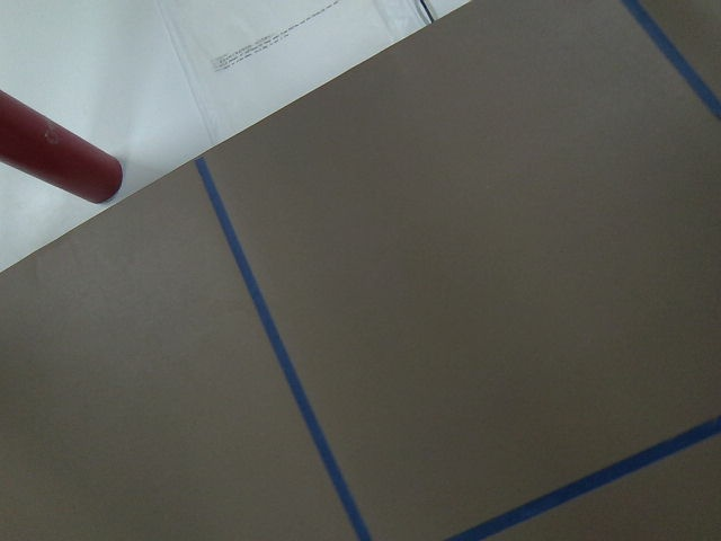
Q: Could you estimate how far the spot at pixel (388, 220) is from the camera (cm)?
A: 44.8 centimeters, roughly.
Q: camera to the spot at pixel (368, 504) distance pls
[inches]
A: 16.0 inches.
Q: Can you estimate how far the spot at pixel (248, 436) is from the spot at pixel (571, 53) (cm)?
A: The distance is about 42.0 centimeters.
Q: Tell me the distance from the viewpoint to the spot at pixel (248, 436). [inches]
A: Approximately 17.3 inches.
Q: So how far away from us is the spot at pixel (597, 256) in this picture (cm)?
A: About 40.2 centimeters from the camera.
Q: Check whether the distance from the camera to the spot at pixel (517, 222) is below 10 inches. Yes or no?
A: No
